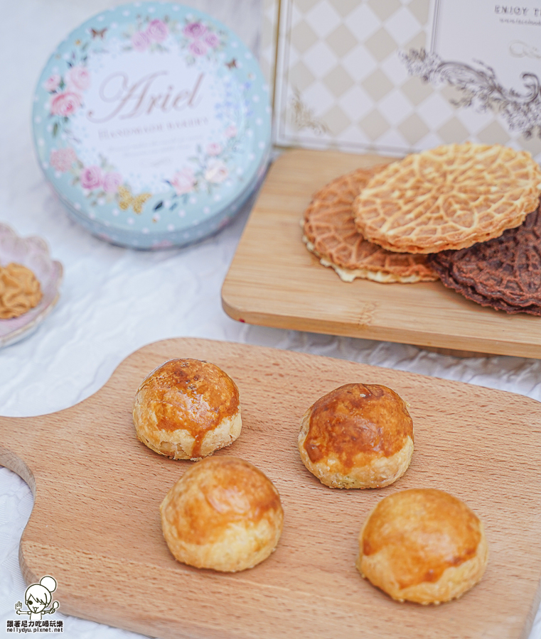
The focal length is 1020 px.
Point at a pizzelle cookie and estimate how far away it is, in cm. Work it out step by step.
Position in the image: (448, 197)
Opposite edges: (355, 219), (539, 177)
Apparent size = sqrt((539 - 355)^2 + (219 - 177)^2) = 189 px
True size ≈ 11.2 cm
Distance = focal length * true size / apparent size = 1020 * 11.2 / 189 = 60.4 cm
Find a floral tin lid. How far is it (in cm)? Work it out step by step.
Position in the image: (152, 123)
Opposite edges: (137, 2), (167, 245)
Apparent size = sqrt((167 - 137)^2 + (245 - 2)^2) = 245 px
True size ≈ 16.2 cm
Distance = focal length * true size / apparent size = 1020 * 16.2 / 245 = 67.4 cm
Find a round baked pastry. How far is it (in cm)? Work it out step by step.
Position in the image: (422, 547)
Opposite edges: (360, 541), (488, 552)
Apparent size = sqrt((488 - 360)^2 + (552 - 541)^2) = 128 px
True size ≈ 5.7 cm
Distance = focal length * true size / apparent size = 1020 * 5.7 / 128 = 45.4 cm
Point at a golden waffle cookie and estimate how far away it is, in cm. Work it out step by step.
Position in the image: (350, 243)
Opposite edges: (314, 196), (399, 281)
Apparent size = sqrt((399 - 314)^2 + (281 - 196)^2) = 120 px
True size ≈ 7.3 cm
Distance = focal length * true size / apparent size = 1020 * 7.3 / 120 = 62.0 cm
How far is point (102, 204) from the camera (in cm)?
66.6
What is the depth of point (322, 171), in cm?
70.9
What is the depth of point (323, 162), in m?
0.719
